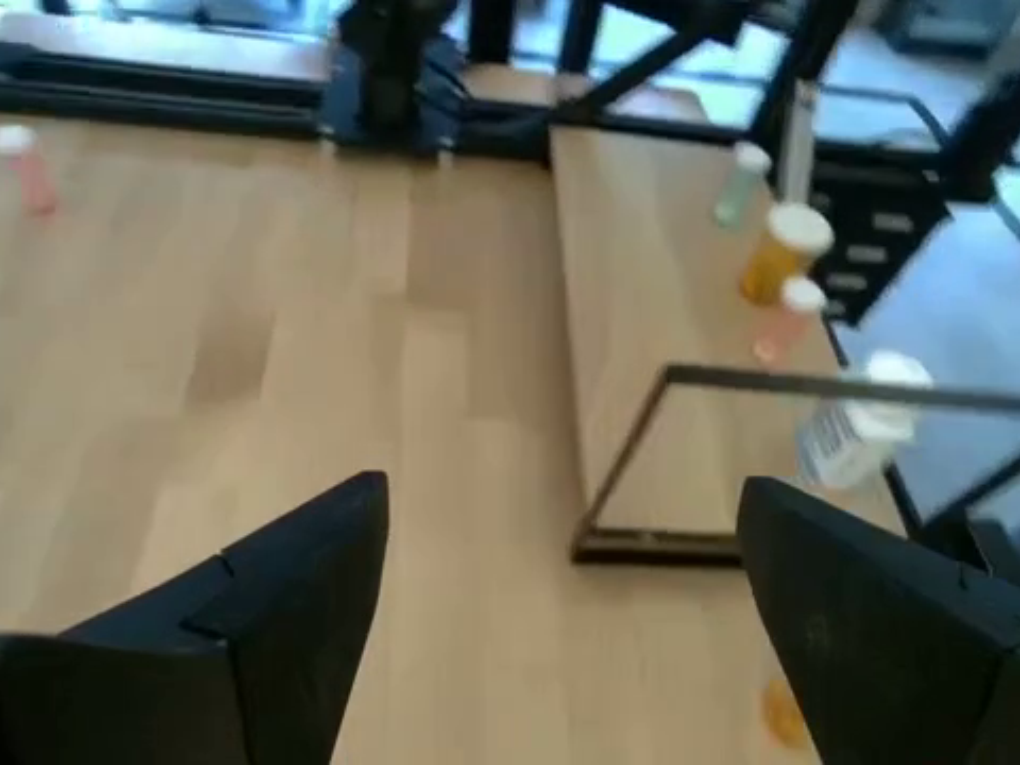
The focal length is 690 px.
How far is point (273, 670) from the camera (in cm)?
6.8
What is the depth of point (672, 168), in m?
0.620
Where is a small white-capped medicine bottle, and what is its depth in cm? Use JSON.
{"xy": [853, 434], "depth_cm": 38.4}
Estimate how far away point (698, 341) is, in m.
0.488
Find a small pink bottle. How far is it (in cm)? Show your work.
Location: (13, 141)
Opposite edges: (6, 126), (35, 212)
Size in pixels = √((35 − 6)² + (212 − 126)²) = 91 px
Actual size ≈ 6.4 cm
Distance = focal length × actual size ÷ size in pixels = 690 × 6.4 ÷ 91 = 48.5 cm
